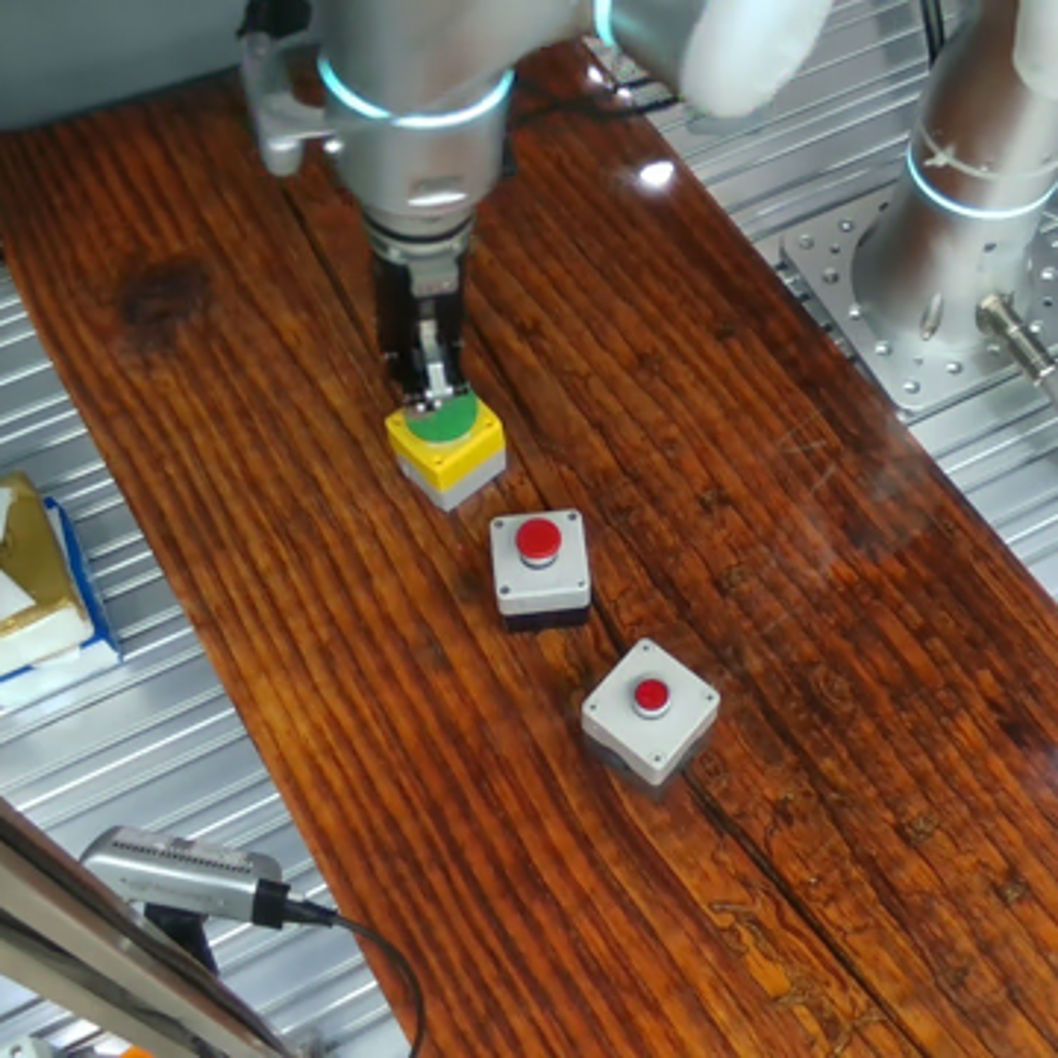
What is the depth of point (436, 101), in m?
0.695
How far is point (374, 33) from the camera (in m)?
0.659
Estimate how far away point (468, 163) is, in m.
0.744
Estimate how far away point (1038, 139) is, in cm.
100.6
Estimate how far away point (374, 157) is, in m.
0.731
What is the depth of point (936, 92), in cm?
102.9
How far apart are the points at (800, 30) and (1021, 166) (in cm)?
40.1
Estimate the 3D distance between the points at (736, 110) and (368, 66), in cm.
18.8
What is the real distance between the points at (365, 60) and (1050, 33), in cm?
47.8
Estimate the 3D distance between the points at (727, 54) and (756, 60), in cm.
1.8
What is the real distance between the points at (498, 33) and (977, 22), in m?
0.427
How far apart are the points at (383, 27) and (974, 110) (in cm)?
51.0
